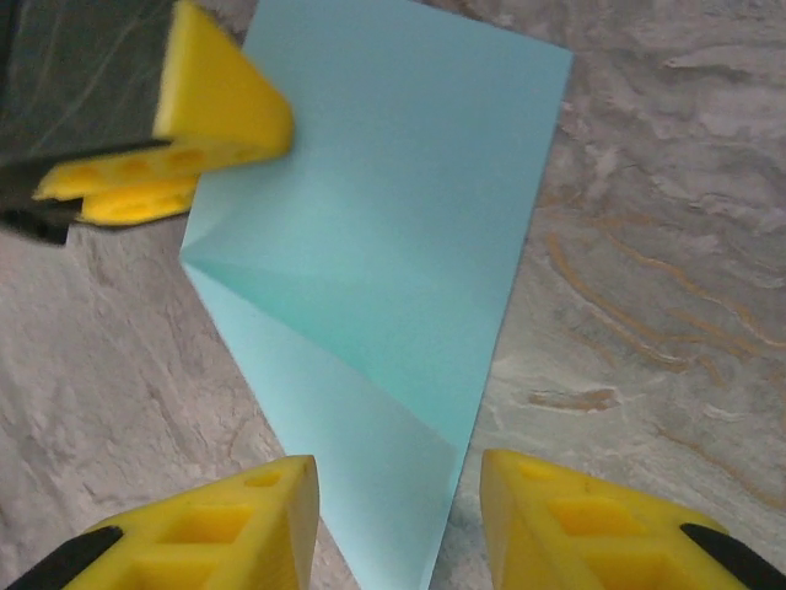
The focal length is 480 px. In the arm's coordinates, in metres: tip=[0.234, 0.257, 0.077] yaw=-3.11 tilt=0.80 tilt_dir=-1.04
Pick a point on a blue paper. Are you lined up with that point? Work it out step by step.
Blue paper: pixel (350, 263)
Where the gripper would land if lowered straight down: (488, 451)
Offset right in the picture ~ -0.030 m
Offset up in the picture ~ 0.057 m
Picture right, in the arm's axes = (cos(yaw), sin(yaw)) = (cos(-3.11), sin(-3.11)) = (-1.000, -0.032)
Picture up, in the arm's axes = (-sin(yaw), cos(yaw)) = (0.032, -1.000)
Move = offset right * picture right + offset up * picture up = -0.030 * (-1.000, -0.032) + 0.057 * (0.032, -1.000) = (0.032, -0.056) m
Goal = tip + move = (0.234, 0.257) + (0.032, -0.056) = (0.266, 0.201) m
Length of the move = sqrt(0.032**2 + (-0.056)**2) = 0.064 m
Lined up (within 0.02 m)? 0.064 >= 0.02, so no
